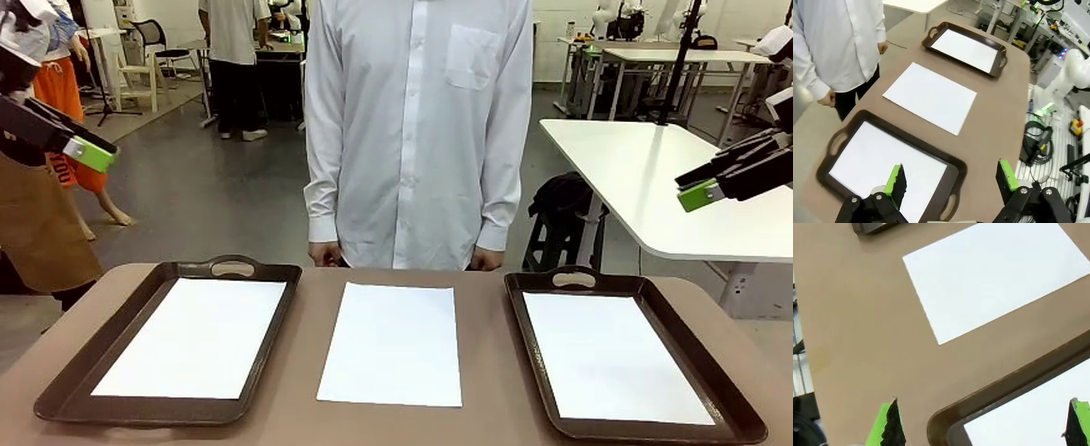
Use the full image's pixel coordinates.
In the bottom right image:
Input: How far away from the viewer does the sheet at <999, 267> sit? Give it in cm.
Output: Approximately 59.9 cm.
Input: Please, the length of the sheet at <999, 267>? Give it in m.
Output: Probably 0.292 m.
